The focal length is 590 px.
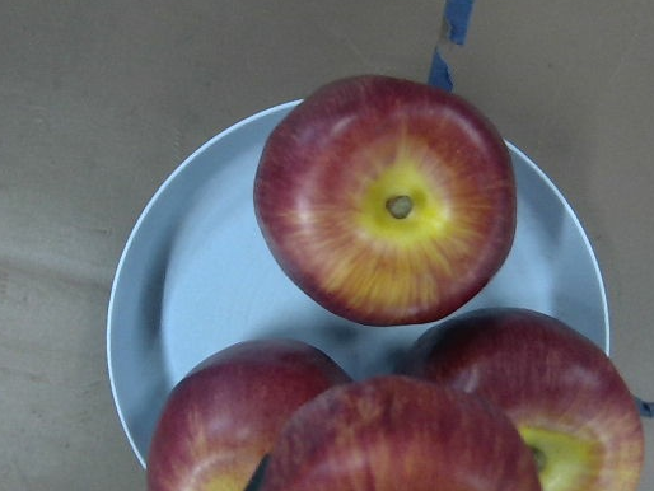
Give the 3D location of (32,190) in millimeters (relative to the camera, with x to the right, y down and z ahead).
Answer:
(-113, -21, 229)

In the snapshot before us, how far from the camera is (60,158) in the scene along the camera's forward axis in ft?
0.74

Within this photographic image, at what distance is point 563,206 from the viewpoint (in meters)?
0.20

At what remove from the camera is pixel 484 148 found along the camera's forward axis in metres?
0.16

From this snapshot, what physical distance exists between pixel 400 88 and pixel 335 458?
3.88 inches

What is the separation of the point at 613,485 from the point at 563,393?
31 mm

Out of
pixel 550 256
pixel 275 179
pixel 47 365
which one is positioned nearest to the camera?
pixel 275 179

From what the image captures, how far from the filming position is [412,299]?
0.16m

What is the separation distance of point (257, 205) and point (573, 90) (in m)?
0.13

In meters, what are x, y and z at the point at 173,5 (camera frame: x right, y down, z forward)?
(-0.056, -0.088, 0.221)

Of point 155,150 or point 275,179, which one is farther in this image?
point 155,150

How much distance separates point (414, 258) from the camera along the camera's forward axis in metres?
0.16

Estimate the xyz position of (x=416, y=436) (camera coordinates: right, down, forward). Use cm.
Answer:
(1.6, 3.5, 10.7)

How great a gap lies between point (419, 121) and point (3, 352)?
188mm

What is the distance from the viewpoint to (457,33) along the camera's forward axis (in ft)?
0.72

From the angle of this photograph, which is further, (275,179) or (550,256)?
(550,256)

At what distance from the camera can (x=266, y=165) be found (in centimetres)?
16.4

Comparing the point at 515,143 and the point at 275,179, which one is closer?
the point at 275,179

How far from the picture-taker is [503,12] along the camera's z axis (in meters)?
0.22

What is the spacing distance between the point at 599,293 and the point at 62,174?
0.20m

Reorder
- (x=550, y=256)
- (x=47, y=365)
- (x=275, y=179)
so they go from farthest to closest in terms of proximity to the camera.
(x=47, y=365) → (x=550, y=256) → (x=275, y=179)

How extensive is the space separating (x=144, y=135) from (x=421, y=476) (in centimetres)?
17.1

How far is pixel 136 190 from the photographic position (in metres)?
0.23
